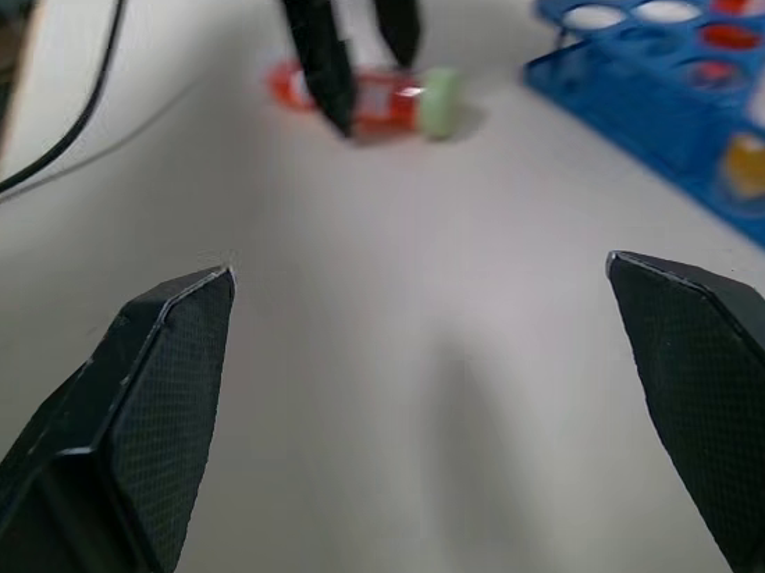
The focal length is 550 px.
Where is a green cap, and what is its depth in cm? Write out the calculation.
Pixel: (441, 82)
Opposite edges: (434, 139), (441, 69)
Size in the image = √((441 − 434)² + (139 − 69)²) = 70 px
Actual size ≈ 3.4 cm
Distance = focal length × actual size ÷ size in the image = 550 × 3.4 ÷ 70 = 26.7 cm
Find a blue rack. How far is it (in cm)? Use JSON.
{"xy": [623, 78], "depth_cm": 25.0}
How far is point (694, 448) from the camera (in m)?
0.07
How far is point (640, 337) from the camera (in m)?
0.09
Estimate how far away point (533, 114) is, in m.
0.29
